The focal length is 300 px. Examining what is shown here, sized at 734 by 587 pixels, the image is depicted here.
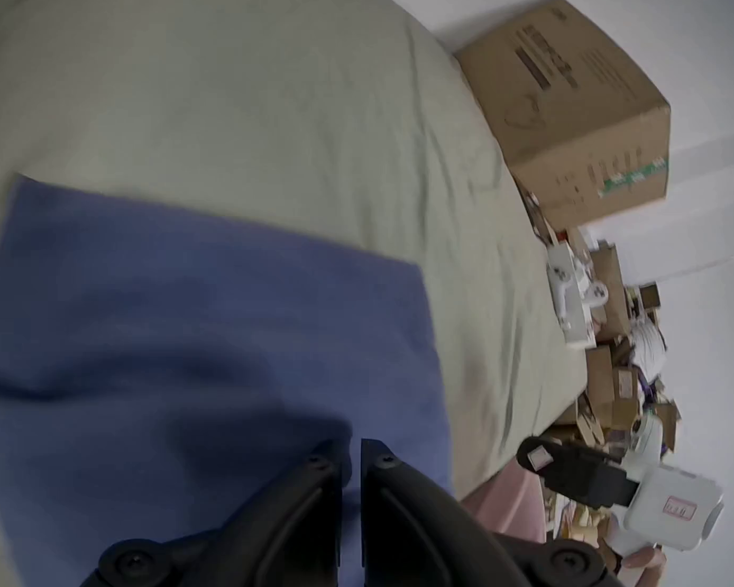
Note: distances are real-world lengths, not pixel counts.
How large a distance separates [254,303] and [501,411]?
0.969 feet

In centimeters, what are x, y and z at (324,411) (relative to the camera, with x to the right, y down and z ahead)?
(-2.1, 5.8, 13.8)

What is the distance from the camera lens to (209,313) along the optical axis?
11.7 centimetres

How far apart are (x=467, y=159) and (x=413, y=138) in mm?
163

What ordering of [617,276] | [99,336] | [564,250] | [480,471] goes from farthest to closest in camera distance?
[617,276] > [564,250] > [480,471] > [99,336]

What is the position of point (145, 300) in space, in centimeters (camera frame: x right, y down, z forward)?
(-8.8, 0.1, 9.9)

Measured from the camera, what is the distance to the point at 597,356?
1353mm

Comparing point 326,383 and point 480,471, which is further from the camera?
point 480,471

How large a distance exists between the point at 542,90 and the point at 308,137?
2.636 ft

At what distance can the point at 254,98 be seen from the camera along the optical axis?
0.578ft

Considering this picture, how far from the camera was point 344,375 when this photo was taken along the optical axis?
15.3cm

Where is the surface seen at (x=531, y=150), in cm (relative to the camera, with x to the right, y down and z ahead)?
(41.7, -36.9, 64.2)

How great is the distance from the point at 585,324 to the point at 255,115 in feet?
2.616

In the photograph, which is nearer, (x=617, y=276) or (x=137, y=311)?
(x=137, y=311)

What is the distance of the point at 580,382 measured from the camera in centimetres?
72.5

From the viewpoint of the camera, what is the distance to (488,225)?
41.0 centimetres

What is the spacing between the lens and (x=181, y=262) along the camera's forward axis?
0.114 metres

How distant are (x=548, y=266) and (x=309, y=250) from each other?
72.1 cm

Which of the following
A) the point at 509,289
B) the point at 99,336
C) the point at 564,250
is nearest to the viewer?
the point at 99,336

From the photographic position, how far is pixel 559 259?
2.276 feet

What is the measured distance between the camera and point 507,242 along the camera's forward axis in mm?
458

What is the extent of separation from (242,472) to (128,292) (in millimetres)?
88
